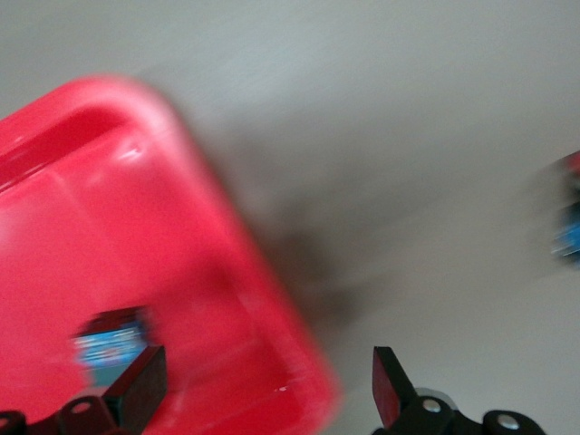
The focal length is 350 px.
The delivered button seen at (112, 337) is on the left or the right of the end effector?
Left
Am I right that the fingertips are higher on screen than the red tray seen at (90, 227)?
No
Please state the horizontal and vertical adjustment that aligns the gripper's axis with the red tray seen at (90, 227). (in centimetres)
11.4 centimetres to the left and 5.4 centimetres up
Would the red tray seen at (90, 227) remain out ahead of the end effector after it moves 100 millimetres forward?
No
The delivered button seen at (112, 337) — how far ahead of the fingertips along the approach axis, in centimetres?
About 5.2 centimetres
